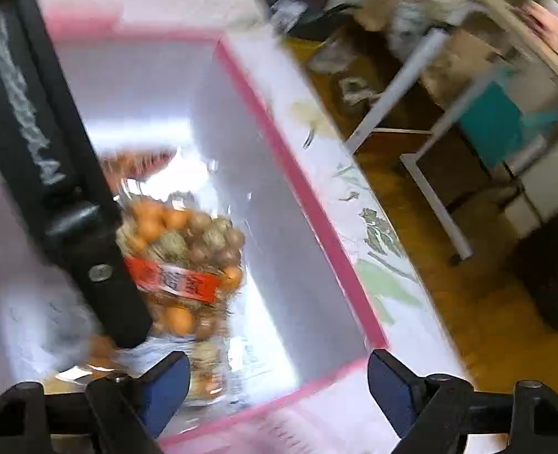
camera range to point x=464, y=88: 1.25 meters
camera range to point x=483, y=276: 1.22 meters
camera range to point x=481, y=117: 1.21 meters
camera range to point x=84, y=103: 0.32 meters
camera range to point x=325, y=123: 0.54 meters
camera range to point x=334, y=102: 1.39 meters
